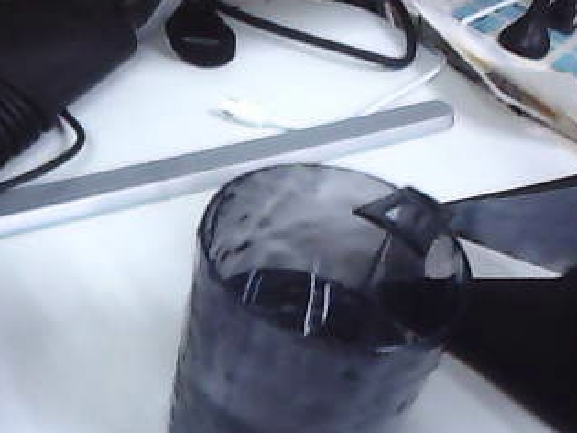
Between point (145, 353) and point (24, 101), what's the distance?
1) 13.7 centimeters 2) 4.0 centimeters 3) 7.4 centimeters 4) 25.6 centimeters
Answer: 1) 13.7 centimeters
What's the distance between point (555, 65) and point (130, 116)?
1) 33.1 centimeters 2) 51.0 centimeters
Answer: 1) 33.1 centimeters
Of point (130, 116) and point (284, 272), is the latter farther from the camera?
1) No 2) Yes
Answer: 1) No
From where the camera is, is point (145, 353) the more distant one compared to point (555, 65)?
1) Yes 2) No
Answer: 2) No
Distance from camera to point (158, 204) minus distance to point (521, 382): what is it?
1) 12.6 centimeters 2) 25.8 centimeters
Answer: 1) 12.6 centimeters
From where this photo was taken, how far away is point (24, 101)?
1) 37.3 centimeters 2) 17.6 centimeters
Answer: 1) 37.3 centimeters
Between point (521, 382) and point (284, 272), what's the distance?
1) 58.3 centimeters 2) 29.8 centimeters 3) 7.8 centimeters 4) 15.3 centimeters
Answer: 3) 7.8 centimeters
